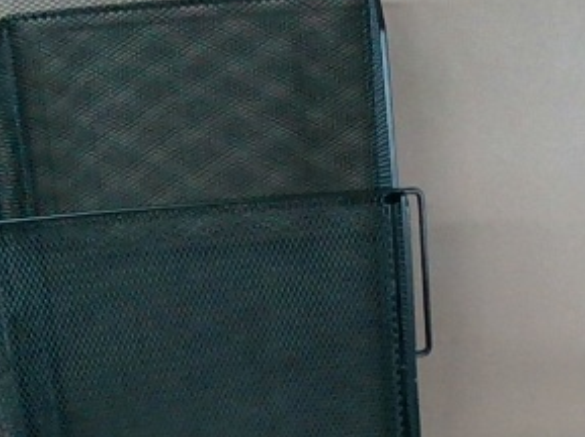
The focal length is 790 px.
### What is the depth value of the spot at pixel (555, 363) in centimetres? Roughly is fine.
Its depth is about 55 centimetres.

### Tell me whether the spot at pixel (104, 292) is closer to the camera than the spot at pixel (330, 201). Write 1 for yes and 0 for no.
0

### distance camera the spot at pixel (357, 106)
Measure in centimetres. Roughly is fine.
The depth is 55 centimetres.

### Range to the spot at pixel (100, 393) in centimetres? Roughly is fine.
Maybe 55 centimetres.

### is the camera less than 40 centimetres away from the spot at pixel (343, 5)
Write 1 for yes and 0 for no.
0

